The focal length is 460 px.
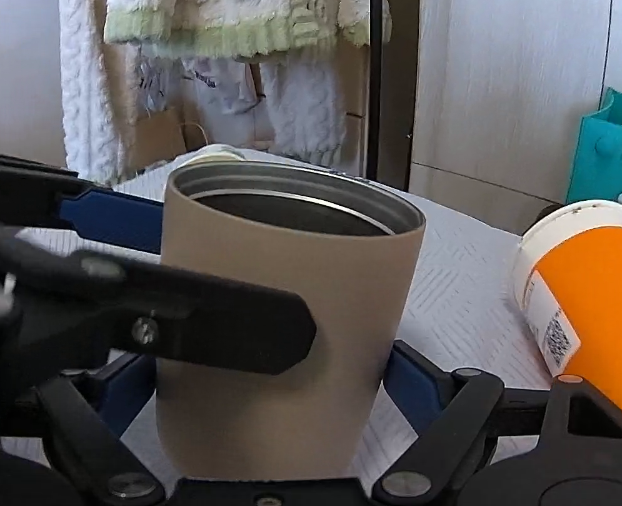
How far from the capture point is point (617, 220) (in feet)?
0.640

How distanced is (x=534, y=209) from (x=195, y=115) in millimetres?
1021

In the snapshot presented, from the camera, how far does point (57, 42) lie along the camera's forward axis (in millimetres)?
1133

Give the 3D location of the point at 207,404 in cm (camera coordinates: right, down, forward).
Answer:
(-2.3, 3.5, 10.2)

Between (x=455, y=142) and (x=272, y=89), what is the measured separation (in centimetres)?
39.1

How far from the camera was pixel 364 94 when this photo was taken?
1.036 meters

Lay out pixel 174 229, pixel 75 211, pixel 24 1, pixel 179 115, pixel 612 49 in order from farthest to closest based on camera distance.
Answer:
pixel 179 115 → pixel 24 1 → pixel 612 49 → pixel 75 211 → pixel 174 229

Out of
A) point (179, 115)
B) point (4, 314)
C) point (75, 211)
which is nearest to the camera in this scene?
point (4, 314)

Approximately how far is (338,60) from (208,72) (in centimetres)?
39.8

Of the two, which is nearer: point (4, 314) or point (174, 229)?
point (4, 314)

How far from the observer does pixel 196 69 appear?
45.22 inches

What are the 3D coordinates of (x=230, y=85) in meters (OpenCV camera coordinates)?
(-0.209, -0.446, 1.173)

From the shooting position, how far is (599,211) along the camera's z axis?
19.9 centimetres

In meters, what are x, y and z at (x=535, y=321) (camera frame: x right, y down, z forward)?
(0.109, 0.033, 0.205)

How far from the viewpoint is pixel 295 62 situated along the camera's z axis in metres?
0.895

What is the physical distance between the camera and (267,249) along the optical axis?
9.2 centimetres

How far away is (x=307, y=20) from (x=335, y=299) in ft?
2.139

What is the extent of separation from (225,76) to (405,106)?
0.473m

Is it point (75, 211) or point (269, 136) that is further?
point (269, 136)

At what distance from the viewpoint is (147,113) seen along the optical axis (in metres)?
1.290

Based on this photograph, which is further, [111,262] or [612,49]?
[612,49]

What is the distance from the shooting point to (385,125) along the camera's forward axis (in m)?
1.125
